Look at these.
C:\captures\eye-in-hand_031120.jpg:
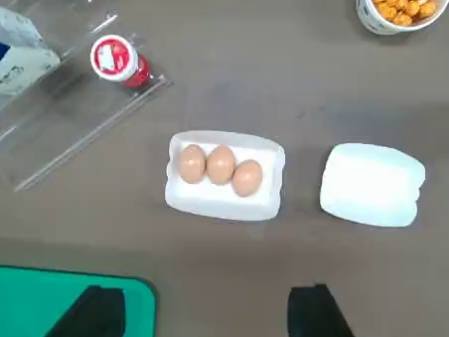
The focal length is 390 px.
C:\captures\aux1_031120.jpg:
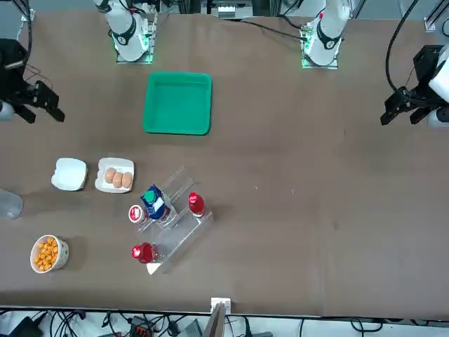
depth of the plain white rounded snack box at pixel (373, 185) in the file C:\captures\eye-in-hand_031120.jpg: 58.2 centimetres
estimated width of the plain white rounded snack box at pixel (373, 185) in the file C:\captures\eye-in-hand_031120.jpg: 15.2 centimetres
